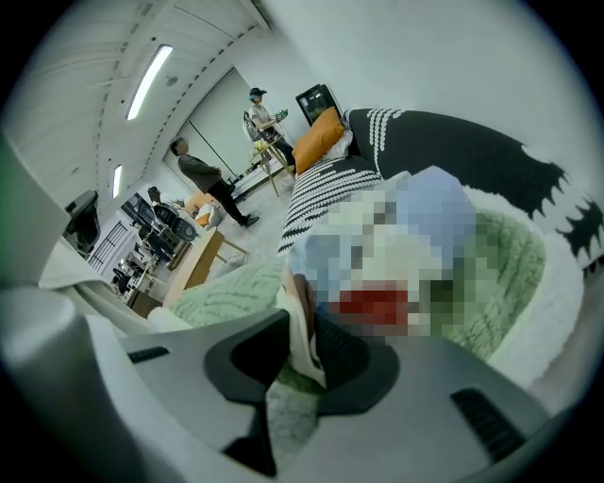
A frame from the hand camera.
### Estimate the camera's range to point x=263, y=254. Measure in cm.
121.9 centimetres

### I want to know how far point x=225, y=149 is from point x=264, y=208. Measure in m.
1.960 metres

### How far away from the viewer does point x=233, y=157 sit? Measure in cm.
262.9 centimetres

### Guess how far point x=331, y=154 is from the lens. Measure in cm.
85.4 centimetres

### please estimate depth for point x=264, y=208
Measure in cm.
189.9 centimetres

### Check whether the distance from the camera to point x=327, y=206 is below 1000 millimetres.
Yes

